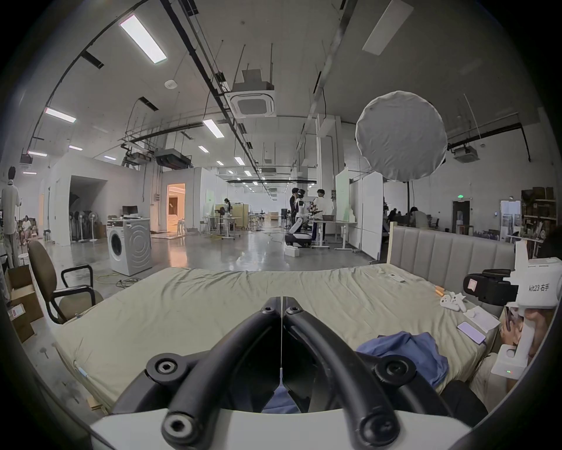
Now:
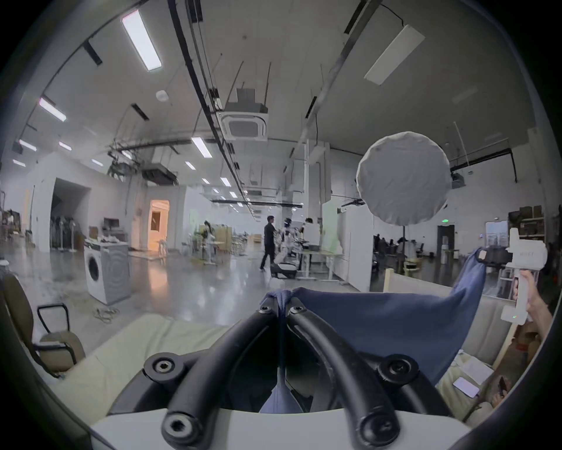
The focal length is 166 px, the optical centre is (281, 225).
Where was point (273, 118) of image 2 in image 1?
[281, 95]
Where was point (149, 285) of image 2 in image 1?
[170, 259]
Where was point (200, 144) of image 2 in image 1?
[211, 126]
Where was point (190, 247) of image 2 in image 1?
[208, 225]
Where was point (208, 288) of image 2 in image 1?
[226, 258]
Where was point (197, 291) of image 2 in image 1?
[216, 261]
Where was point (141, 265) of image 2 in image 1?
[161, 244]
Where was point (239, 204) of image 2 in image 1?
[254, 183]
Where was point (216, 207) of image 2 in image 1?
[232, 187]
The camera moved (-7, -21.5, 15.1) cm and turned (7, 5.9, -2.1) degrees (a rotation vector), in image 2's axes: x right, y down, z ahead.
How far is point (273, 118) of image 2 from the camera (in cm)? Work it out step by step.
Same point in image 1: (281, 95)
Lens distortion: too large to triangulate
Depth by eye ≈ 513.9 cm
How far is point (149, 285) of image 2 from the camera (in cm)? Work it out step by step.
Same point in image 1: (170, 259)
Lens distortion: too large to triangulate
Depth by eye ≈ 249.0 cm
